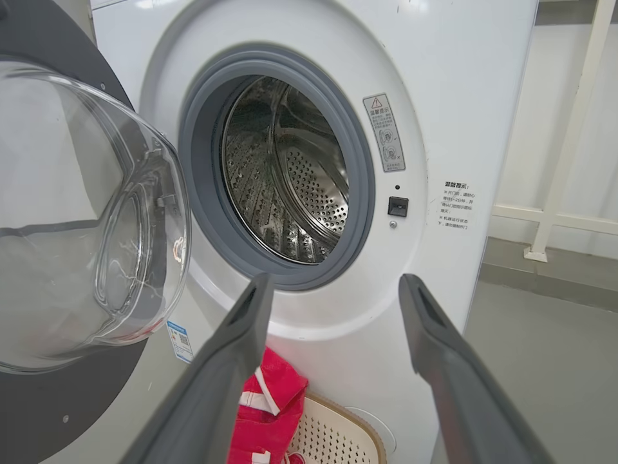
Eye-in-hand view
How far does the spot at pixel column 439, row 242 lie from the point of view of this shot? Answer in a sentence.
Answer:
The camera sees the spot at pixel column 439, row 242 at a depth of 34.3 cm.
what depth is the spot at pixel column 252, row 176 at
Answer in a sentence.
Answer:
As far as I can tell, the spot at pixel column 252, row 176 is 82.7 cm from the camera.
Work out how far the steel drum at column 288, row 173 is from the camera's viewpoint. Answer in a sentence.
Answer:
The camera depth at the steel drum at column 288, row 173 is 91.2 cm.
Please tell me the depth of the spot at pixel column 595, row 316 as seen from the camera. Answer in a sentence.
Answer:
Along the camera's viewing axis, the spot at pixel column 595, row 316 is 91.4 cm out.
how far the spot at pixel column 183, row 90 from the spot at pixel column 534, row 171
Answer in a sentence.
Answer:
The distance from the spot at pixel column 183, row 90 to the spot at pixel column 534, row 171 is 121.0 cm.
For the log: distance between the steel drum at column 288, row 173 and the spot at pixel column 595, row 316? Answer in a sentence.
Answer:
The straight-line distance between the steel drum at column 288, row 173 and the spot at pixel column 595, row 316 is 106.0 cm.
